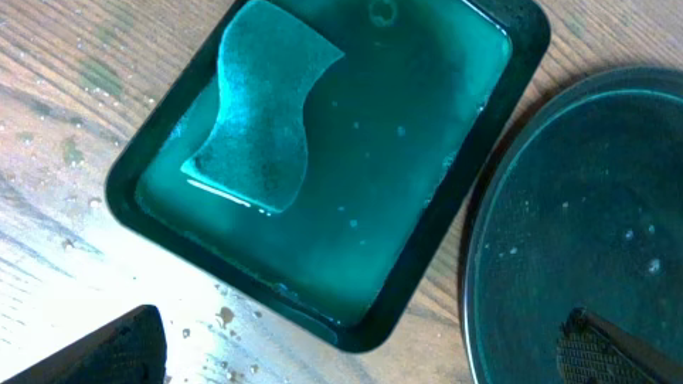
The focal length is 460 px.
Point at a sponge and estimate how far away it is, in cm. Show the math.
Pixel: (277, 55)
Edges: (234, 201), (292, 15)
Span in pixels = √((292 − 234)² + (201 − 15)²) = 195 px
True span ≈ 11.7 cm
Distance = focal length × true span / span in pixels = 460 × 11.7 / 195 = 27.6 cm
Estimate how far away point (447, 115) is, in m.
0.339
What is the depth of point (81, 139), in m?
0.277
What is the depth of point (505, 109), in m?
0.323
